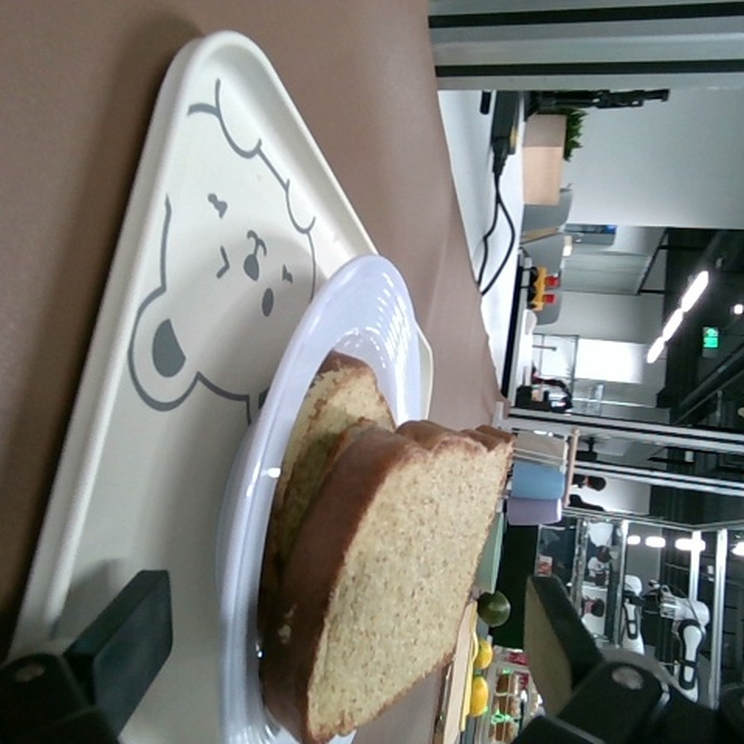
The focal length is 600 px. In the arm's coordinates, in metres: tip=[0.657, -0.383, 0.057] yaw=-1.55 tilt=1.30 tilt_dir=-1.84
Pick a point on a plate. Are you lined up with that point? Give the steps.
Plate: pixel (360, 316)
Going straight down, the gripper lands at: (256, 587)
Gap right in the picture ≈ 0.104 m
Gap up in the picture ≈ 0.052 m
Picture right, in the arm's axes = (cos(yaw), sin(yaw)) = (cos(-1.55), sin(-1.55)) = (0.021, -1.000)
Picture up, in the arm's axes = (-sin(yaw), cos(yaw)) = (1.000, 0.021)
Move = gap right × picture right + gap up × picture up = 0.104 × (0.021, -1.000) + 0.052 × (1.000, 0.021) = (0.054, -0.103) m
New position = tip + move = (0.657, -0.383) + (0.054, -0.103) = (0.711, -0.486) m
Length of the move = √(0.054² + (-0.103)²) = 0.116 m
Lined up (within 0.02 m)? 0.116 ≥ 0.02, so no
